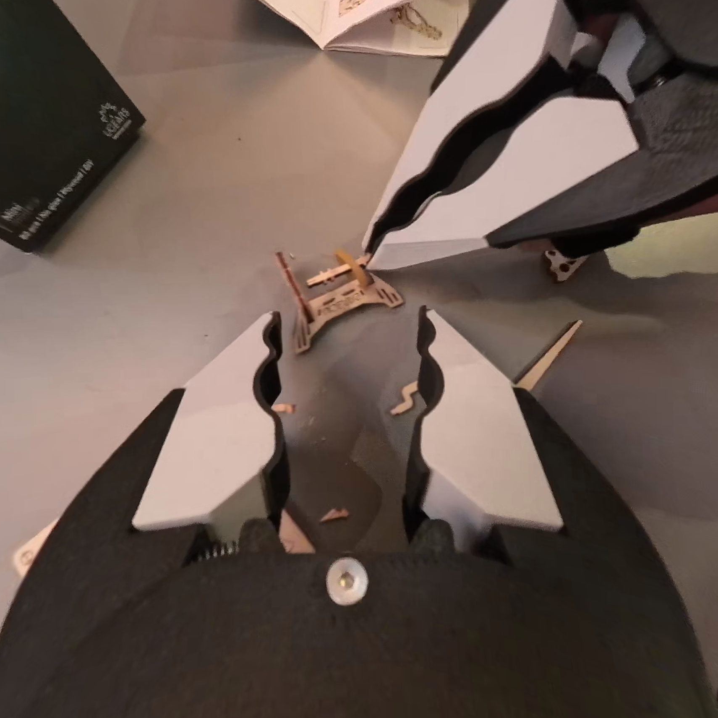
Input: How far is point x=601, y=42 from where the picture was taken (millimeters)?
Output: roughly 99 millimeters
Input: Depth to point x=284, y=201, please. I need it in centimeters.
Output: roughly 17.6 centimeters
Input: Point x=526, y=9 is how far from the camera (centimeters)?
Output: roughly 9.3 centimeters
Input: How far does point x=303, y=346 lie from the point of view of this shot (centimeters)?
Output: roughly 15.9 centimeters
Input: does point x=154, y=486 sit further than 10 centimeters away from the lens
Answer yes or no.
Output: no
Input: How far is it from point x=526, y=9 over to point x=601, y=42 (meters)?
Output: roughly 0.026 meters
